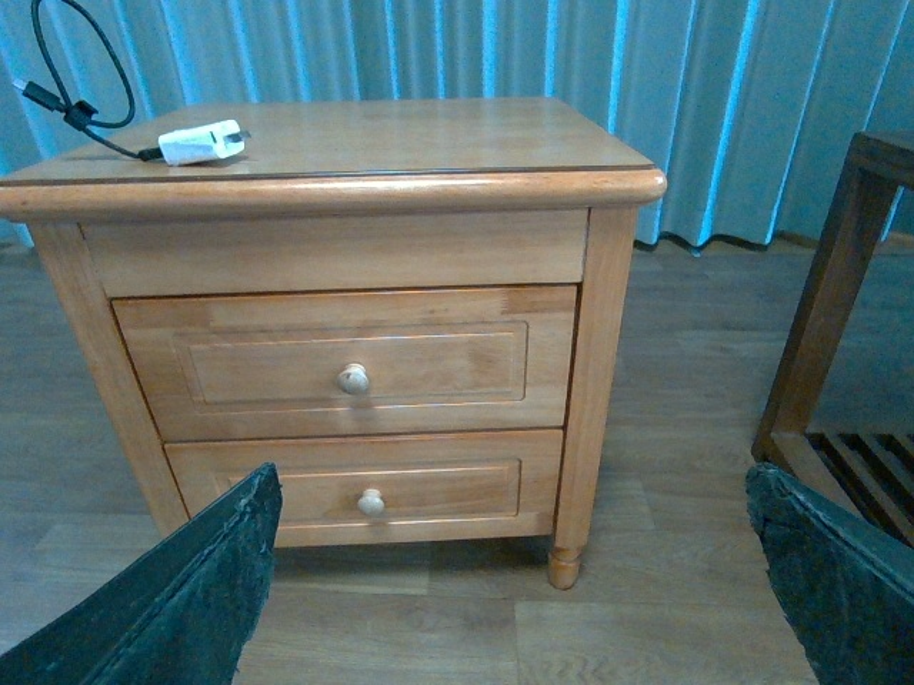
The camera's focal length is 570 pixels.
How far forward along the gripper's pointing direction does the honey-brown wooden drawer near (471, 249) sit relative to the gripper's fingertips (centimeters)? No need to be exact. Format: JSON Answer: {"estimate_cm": 33}
